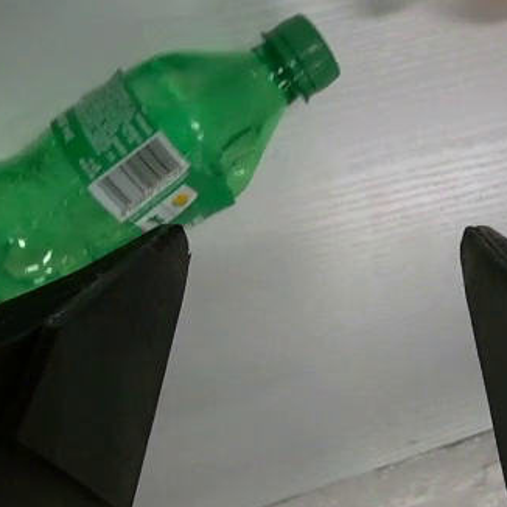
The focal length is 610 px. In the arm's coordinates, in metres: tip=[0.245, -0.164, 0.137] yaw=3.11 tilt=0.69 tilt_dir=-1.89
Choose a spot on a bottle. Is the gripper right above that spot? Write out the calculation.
Bottle: at (159, 146)
Going straight down, the gripper lands at: (264, 142)
Gap right in the picture: about -0.040 m
Gap up in the picture: about 0.012 m
Picture right, in the arm's axes = (cos(yaw), sin(yaw)) = (cos(3.11), sin(3.11)) = (-1.000, 0.032)
Picture up, in the arm's axes = (-sin(yaw), cos(yaw)) = (-0.032, -1.000)
Move = gap right * picture right + gap up * picture up = -0.040 * (-1.000, 0.032) + 0.012 * (-0.032, -1.000) = (0.040, -0.013) m
Goal = tip + move = (0.245, -0.164) + (0.040, -0.013) = (0.285, -0.177) m
Length of the move = sqrt(0.040^2 + (-0.013)^2) = 0.042 m
Lined up (within 0.02 m)? 0.042 >= 0.02, so no
